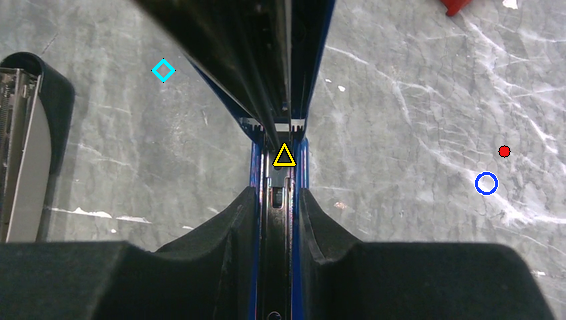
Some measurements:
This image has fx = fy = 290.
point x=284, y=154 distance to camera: 14 centimeters.
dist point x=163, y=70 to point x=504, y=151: 23 centimeters.
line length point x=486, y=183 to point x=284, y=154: 14 centimeters.
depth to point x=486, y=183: 18 centimeters.
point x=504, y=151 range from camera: 19 centimeters.
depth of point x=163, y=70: 19 centimeters.
